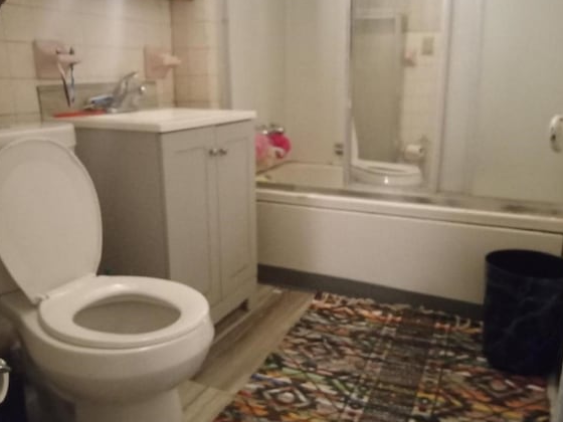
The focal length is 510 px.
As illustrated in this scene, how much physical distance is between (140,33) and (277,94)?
1.15 metres

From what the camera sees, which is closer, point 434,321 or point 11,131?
point 11,131

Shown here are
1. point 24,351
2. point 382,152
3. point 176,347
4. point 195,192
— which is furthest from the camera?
point 382,152

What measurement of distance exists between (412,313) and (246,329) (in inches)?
27.0

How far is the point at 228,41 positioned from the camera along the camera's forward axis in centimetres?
248

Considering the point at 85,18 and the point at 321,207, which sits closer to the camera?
the point at 85,18

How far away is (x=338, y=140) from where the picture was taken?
10.3 ft

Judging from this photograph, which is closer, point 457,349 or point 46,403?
point 46,403

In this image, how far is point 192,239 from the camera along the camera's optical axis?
175 cm

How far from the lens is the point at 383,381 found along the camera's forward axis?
1.67 meters

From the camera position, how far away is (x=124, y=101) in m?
2.02

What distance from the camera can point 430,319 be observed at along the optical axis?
2.07 meters

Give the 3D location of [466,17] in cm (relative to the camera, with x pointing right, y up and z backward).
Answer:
(90, 94, -249)

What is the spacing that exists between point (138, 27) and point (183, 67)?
1.00ft

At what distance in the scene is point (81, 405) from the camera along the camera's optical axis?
128cm

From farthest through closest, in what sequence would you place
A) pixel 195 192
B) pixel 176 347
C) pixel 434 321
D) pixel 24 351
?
pixel 434 321
pixel 195 192
pixel 24 351
pixel 176 347

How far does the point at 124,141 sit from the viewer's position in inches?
64.4

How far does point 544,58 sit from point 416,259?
1193 mm

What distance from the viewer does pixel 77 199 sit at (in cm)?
148

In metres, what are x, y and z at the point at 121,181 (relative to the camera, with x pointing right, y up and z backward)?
(-0.52, 0.10, -1.67)

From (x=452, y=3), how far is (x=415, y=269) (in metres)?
1.33

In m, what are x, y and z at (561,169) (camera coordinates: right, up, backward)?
(1.32, 0.20, -2.41)

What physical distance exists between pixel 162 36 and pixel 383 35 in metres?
1.18
